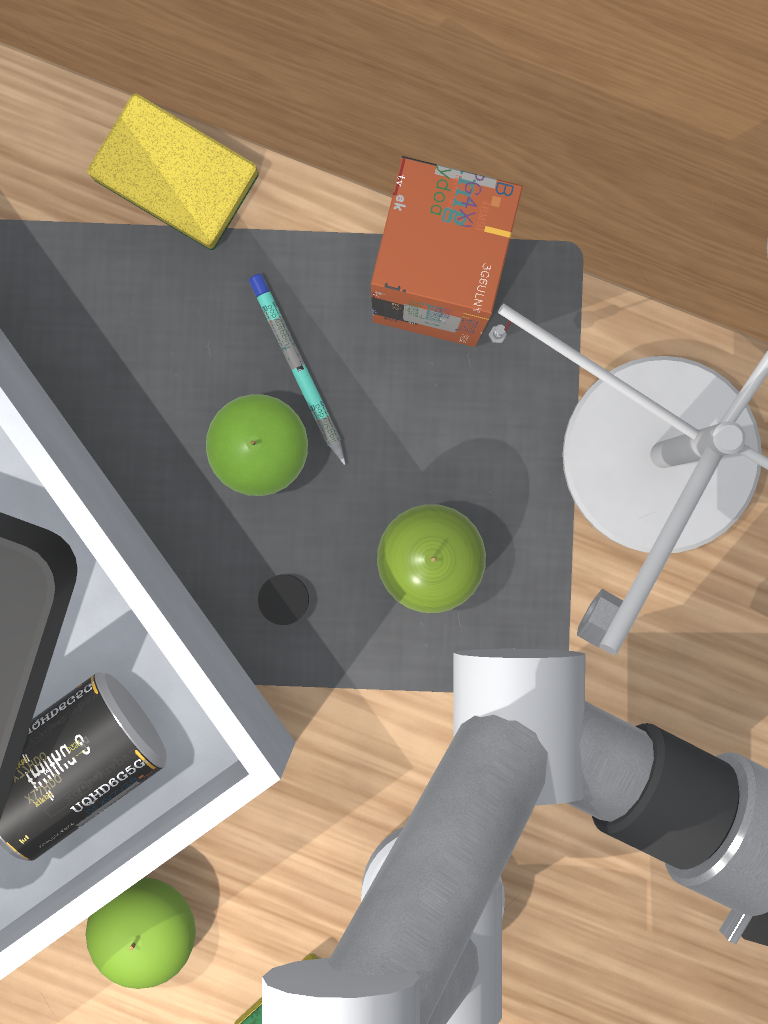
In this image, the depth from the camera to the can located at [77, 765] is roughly 1.079 m.
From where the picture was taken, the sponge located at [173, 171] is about 1.133 m away.
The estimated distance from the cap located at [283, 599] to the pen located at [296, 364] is 0.154 m.
